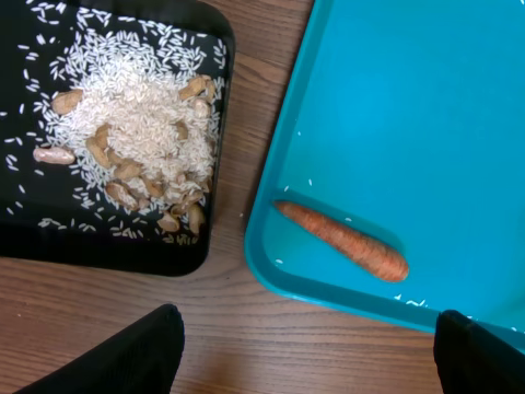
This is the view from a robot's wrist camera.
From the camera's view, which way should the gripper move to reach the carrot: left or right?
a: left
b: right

b

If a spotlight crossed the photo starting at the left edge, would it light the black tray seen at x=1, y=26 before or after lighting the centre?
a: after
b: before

b

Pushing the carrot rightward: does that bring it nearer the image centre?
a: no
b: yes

a

